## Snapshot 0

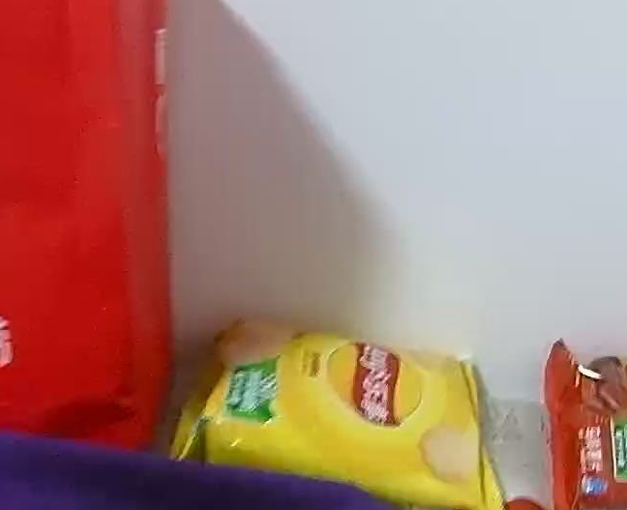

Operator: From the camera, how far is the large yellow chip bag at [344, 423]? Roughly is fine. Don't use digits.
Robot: thirty-two centimetres
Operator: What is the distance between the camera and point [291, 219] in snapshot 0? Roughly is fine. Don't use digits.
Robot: thirty-six centimetres
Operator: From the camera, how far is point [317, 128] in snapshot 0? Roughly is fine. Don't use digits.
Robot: thirty-four centimetres
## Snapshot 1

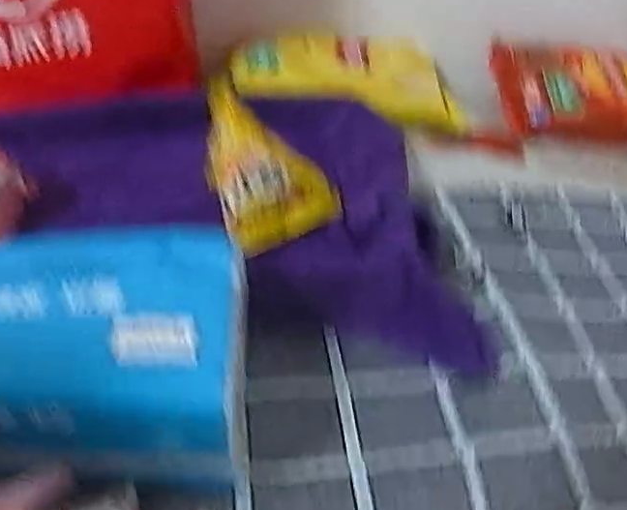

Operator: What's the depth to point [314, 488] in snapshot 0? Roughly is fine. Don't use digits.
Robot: twenty-eight centimetres
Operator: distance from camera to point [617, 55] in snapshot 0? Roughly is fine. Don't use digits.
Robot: thirty-two centimetres
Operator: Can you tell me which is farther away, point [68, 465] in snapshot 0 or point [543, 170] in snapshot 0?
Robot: point [543, 170] in snapshot 0
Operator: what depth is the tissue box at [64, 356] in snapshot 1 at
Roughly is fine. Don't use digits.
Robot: seventeen centimetres
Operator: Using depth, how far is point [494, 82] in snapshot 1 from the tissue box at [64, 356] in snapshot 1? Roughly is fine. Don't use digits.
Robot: forty-six centimetres
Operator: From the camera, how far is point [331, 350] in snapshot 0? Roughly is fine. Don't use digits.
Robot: thirty-six centimetres
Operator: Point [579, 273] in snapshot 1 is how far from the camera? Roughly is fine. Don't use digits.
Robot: thirty-one centimetres
